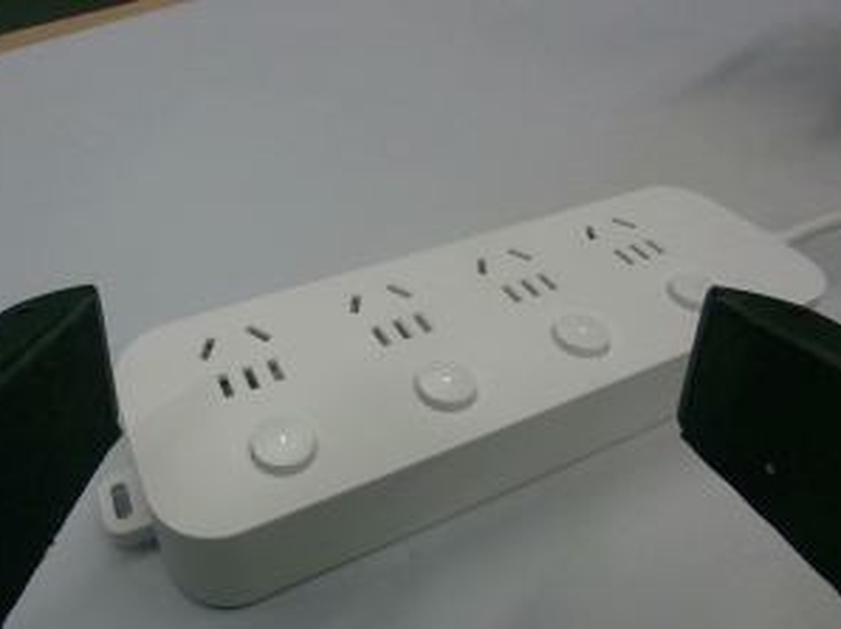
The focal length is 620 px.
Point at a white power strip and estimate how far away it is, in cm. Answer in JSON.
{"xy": [342, 407], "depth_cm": 14.4}
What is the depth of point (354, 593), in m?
0.143
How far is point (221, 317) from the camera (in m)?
0.166
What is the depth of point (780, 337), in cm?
7.5
